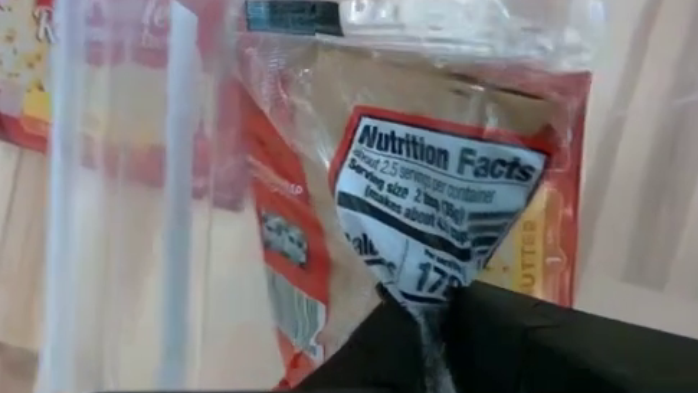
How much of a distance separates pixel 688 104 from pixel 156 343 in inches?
12.09

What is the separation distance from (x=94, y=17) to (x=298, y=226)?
0.20m

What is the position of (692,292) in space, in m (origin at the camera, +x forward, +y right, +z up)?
(0.235, 0.187, -0.052)

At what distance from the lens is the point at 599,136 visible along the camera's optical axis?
241 mm

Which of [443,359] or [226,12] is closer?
[443,359]

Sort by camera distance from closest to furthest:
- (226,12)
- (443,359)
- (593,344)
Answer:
1. (593,344)
2. (443,359)
3. (226,12)

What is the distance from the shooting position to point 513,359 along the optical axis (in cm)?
6.3

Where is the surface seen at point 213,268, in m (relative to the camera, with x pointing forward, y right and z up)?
(0.241, -0.068, -0.037)

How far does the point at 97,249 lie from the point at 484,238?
0.22 metres

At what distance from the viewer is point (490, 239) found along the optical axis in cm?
9.3

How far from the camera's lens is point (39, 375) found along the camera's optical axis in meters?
0.25

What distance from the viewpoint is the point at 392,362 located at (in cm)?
6.4

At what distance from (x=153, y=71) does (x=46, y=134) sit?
0.210ft

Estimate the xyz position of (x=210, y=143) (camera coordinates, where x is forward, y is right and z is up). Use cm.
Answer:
(24.2, -6.9, 2.7)

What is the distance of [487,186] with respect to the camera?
92 mm

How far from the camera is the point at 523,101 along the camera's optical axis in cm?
9.3

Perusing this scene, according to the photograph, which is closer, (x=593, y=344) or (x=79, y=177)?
(x=593, y=344)

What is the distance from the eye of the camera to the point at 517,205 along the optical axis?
9.3cm

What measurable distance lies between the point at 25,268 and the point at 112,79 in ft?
0.35

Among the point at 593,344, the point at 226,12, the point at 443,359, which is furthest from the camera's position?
the point at 226,12

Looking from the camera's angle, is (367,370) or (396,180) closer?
(367,370)

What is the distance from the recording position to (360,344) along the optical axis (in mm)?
70

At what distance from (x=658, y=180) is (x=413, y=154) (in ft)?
0.69
